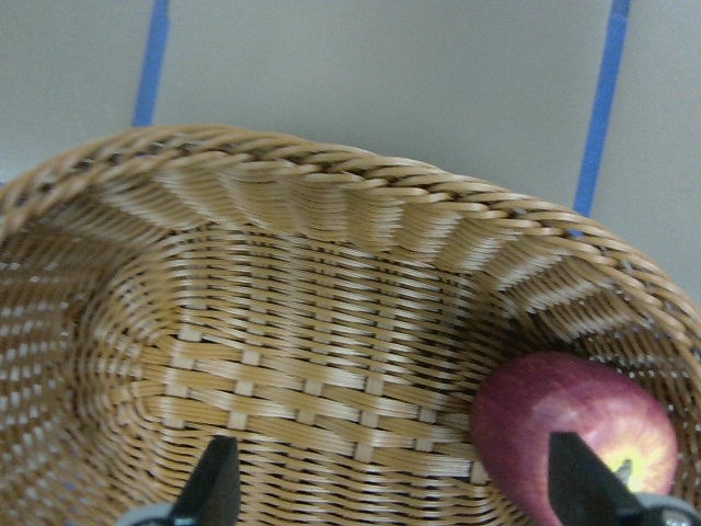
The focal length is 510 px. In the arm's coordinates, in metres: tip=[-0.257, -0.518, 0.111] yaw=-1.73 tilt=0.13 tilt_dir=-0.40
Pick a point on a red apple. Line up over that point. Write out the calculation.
Red apple: pixel (541, 393)
Going straight down, the gripper lands at: (370, 380)
Gap right in the picture ≈ 0.070 m
Gap up in the picture ≈ 0.002 m
Picture right, in the arm's axes = (cos(yaw), sin(yaw)) = (cos(-1.73), sin(-1.73)) = (-0.159, -0.987)
Picture up, in the arm's axes = (-sin(yaw), cos(yaw)) = (0.987, -0.159)
Move = gap right × picture right + gap up × picture up = 0.070 × (-0.159, -0.987) + 0.002 × (0.987, -0.159) = (-0.009, -0.069) m
New position = tip + move = (-0.257, -0.518) + (-0.009, -0.069) = (-0.266, -0.587) m
Distance to move = √((-0.009)² + (-0.069)²) = 0.070 m
Lined up before the move (within 0.02 m)? 0.070 ≥ 0.02, so no
